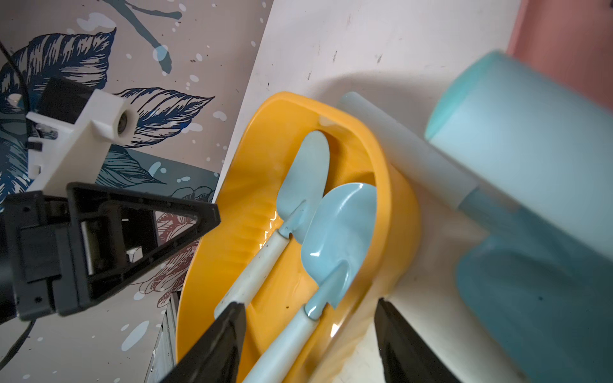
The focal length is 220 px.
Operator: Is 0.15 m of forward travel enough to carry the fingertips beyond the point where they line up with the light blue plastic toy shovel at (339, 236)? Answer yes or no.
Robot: yes
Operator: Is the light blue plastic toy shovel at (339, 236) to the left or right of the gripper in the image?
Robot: right
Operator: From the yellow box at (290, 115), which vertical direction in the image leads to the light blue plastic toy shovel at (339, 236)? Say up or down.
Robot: down
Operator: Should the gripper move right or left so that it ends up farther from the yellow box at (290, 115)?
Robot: right
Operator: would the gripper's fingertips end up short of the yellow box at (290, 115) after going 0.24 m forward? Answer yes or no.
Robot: no
